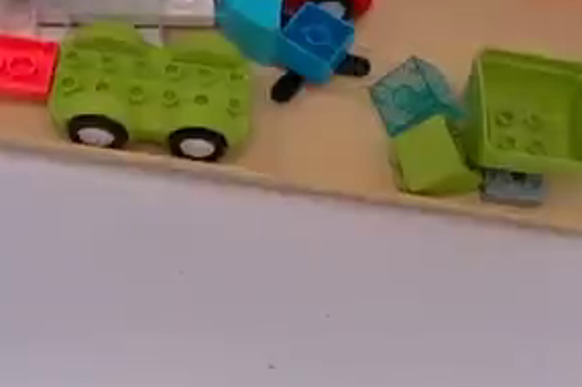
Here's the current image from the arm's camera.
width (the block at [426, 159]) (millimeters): 35
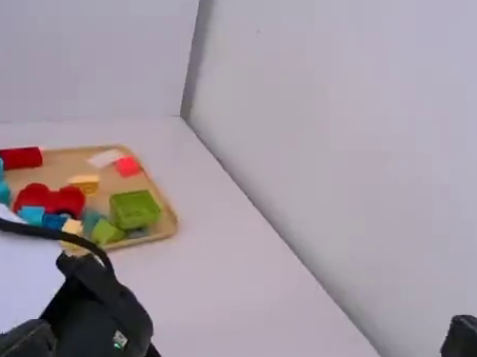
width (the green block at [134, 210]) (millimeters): 71
